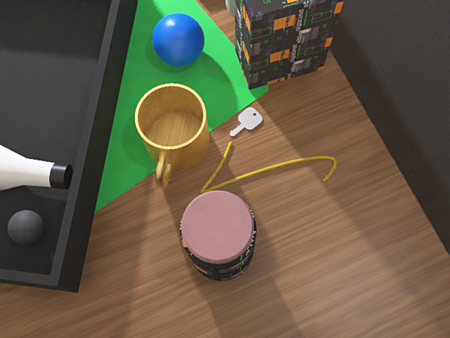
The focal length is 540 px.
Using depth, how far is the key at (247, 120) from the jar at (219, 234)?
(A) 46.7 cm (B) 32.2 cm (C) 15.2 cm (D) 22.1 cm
(D)
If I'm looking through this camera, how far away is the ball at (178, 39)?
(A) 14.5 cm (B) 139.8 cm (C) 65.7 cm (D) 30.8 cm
(C)
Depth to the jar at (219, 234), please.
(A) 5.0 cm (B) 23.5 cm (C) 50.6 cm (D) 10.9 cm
(C)
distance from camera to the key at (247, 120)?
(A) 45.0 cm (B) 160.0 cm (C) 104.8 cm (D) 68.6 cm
(D)
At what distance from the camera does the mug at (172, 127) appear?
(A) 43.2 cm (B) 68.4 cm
(B)
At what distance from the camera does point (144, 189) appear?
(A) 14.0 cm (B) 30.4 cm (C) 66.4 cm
(C)
